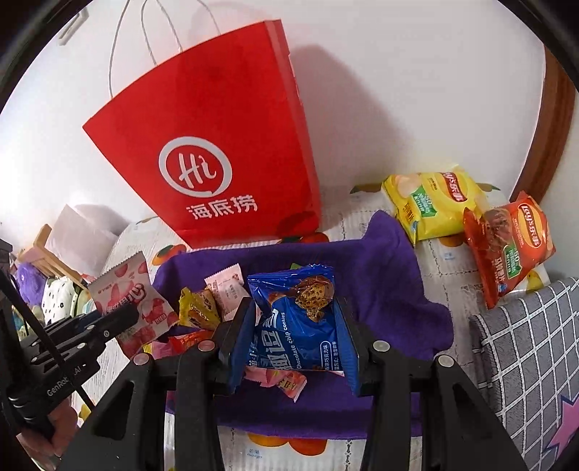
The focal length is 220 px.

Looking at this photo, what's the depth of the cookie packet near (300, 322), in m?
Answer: 0.11 m.
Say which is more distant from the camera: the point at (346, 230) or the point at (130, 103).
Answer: The point at (346, 230).
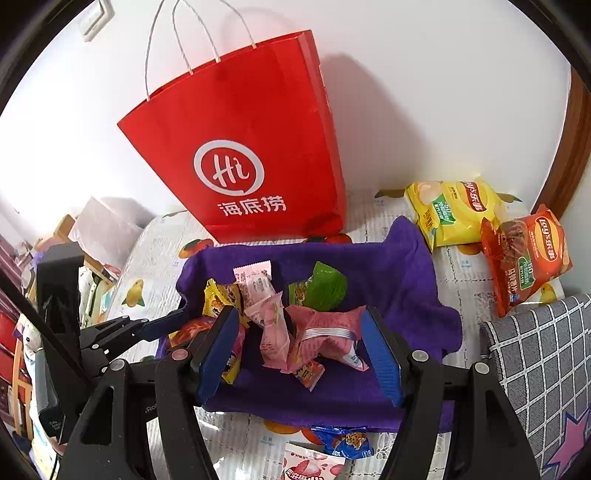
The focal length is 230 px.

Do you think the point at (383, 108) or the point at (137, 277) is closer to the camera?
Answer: The point at (383, 108).
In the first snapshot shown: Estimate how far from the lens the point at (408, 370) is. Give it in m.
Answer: 0.06 m.
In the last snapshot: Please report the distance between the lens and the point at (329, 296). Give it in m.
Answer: 0.24 m.
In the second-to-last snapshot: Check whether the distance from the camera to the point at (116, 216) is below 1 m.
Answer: Yes.
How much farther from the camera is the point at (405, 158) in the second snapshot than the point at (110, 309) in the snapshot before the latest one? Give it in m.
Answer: 0.19 m.
